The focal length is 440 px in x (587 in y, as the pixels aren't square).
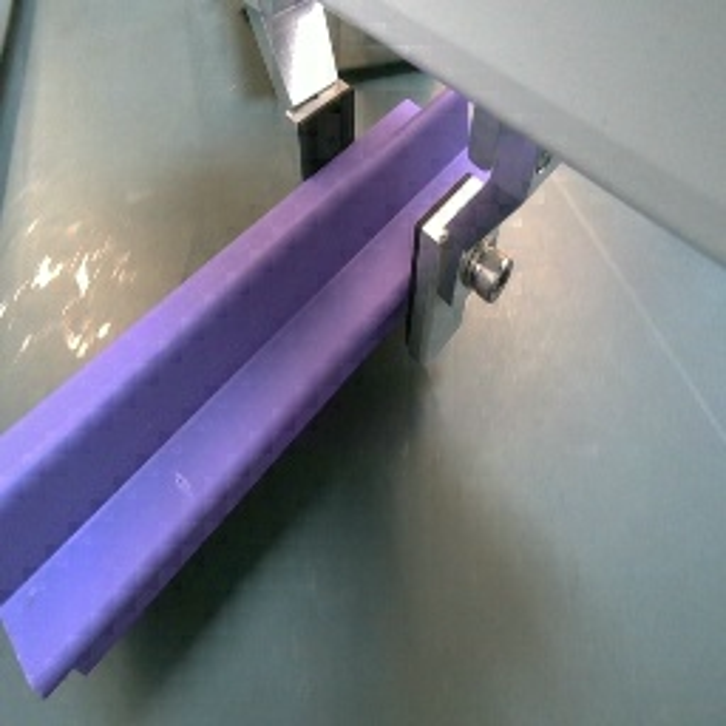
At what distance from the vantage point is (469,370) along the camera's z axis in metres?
0.158

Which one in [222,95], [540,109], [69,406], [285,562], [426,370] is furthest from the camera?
[222,95]

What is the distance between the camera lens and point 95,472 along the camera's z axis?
10.6 centimetres

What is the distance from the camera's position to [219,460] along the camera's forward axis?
0.368 feet

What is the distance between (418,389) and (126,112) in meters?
0.184

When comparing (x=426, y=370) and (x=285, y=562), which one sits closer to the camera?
(x=285, y=562)

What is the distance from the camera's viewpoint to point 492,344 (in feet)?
0.536

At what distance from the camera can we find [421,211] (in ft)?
0.510

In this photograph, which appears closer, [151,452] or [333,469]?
[151,452]

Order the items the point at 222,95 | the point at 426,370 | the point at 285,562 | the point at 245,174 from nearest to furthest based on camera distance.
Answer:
the point at 285,562
the point at 426,370
the point at 245,174
the point at 222,95

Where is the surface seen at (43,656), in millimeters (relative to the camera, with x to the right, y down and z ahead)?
(-66, 47, 93)

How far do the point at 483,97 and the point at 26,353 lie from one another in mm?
165

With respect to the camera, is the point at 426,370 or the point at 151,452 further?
the point at 426,370

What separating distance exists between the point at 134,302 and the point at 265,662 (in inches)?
4.36

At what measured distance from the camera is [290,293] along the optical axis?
133 millimetres

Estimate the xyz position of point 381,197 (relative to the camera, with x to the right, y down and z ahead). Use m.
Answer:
(0.009, -0.042, 0.148)

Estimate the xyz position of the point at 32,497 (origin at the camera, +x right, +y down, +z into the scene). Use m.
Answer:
(-0.072, 0.023, 0.098)

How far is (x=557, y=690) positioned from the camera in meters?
0.114

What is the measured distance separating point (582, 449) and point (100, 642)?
143mm

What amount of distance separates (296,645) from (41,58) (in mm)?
271

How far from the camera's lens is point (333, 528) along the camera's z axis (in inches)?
5.20

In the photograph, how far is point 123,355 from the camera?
4.34 inches

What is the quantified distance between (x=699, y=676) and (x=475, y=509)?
0.064 meters
